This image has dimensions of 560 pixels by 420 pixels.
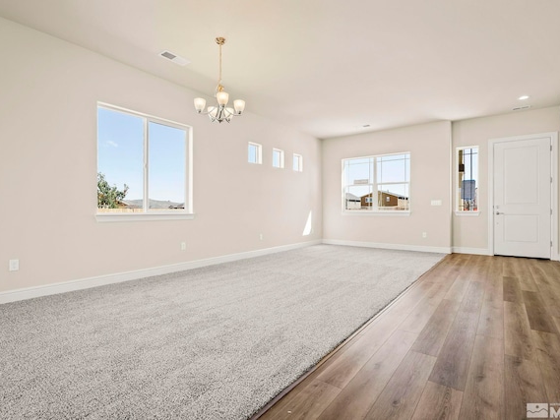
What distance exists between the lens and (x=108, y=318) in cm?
268

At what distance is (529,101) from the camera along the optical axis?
18.6ft

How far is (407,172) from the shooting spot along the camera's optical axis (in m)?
7.46

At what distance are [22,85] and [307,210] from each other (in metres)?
6.19

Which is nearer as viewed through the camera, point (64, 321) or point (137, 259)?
point (64, 321)

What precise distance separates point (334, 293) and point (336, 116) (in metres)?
4.28

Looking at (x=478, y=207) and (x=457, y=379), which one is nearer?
(x=457, y=379)

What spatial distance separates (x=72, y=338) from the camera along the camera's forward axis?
2236mm

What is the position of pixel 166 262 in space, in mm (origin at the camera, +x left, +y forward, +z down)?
(1772, 4622, 815)

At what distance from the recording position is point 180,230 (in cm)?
481

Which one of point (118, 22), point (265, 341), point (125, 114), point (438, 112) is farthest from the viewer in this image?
point (438, 112)

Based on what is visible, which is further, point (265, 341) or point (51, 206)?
point (51, 206)

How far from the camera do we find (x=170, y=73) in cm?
437

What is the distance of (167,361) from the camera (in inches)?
75.3

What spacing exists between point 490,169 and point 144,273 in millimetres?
7101

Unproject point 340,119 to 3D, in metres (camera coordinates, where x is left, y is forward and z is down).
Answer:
(-1.33, 6.73, -2.02)

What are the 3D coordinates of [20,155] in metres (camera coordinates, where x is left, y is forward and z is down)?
(2.85, 3.20, -0.59)

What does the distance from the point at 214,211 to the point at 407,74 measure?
381 centimetres

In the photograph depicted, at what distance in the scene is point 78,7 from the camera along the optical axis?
9.57 ft

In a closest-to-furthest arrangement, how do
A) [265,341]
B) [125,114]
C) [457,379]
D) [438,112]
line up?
[457,379] → [265,341] → [125,114] → [438,112]

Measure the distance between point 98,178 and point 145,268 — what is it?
4.61 feet

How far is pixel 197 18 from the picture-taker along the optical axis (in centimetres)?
308

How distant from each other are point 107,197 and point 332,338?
347cm
